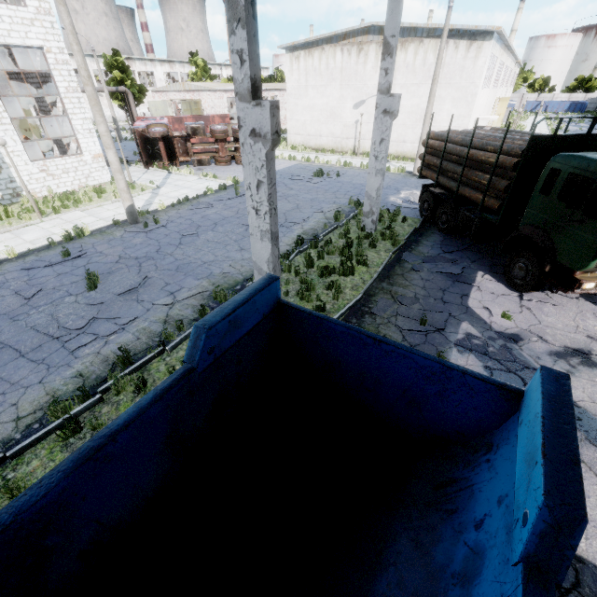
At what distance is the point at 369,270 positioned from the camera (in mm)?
10102

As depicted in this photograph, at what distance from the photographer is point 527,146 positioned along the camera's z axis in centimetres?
788

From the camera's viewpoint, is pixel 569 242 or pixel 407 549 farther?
pixel 569 242

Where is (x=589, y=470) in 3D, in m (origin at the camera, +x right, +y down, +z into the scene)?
(4.65, 2.76, 4.78)

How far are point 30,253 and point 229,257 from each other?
7.66 meters

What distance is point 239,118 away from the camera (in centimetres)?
548

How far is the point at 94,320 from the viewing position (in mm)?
8000

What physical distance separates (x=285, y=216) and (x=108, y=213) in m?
8.95

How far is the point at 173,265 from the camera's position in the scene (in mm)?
10469

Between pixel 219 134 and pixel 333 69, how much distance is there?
11.7 meters

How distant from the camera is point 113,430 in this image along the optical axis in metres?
2.22

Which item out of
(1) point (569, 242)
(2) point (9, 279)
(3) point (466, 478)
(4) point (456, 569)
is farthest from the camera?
(2) point (9, 279)

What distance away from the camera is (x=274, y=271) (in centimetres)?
706

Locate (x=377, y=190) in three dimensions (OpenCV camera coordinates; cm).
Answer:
(310, -423, 1173)

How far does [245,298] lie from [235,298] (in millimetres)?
110

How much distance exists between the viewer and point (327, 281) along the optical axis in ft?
31.3

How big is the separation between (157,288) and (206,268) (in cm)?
176

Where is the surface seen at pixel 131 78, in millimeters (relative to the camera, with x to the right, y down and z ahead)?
(-22068, -29116, 39562)

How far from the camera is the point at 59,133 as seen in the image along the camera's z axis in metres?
20.6

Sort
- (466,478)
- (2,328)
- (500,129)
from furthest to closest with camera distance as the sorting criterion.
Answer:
(500,129) > (2,328) > (466,478)

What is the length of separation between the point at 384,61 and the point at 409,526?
12.0 m

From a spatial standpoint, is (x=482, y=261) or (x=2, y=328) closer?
(x=2, y=328)

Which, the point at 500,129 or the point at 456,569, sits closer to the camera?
the point at 456,569
